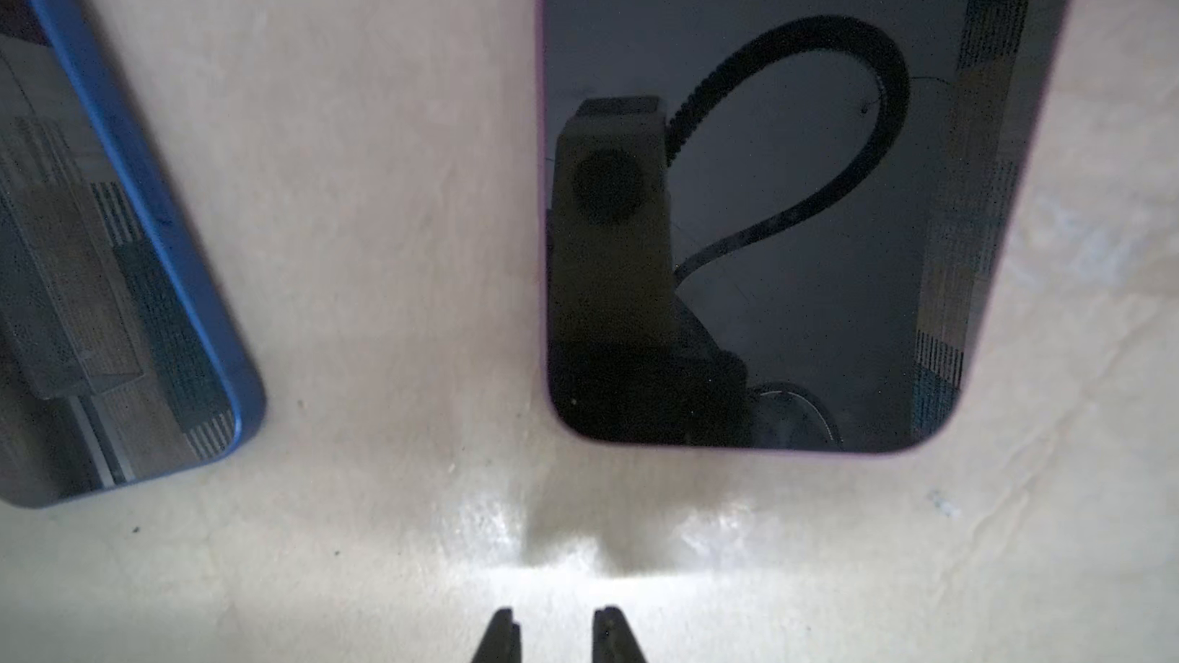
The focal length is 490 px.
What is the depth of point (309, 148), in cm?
8.9
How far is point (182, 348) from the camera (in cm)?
9.8
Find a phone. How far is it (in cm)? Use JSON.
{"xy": [794, 95], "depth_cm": 7.7}
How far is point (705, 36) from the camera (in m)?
0.076
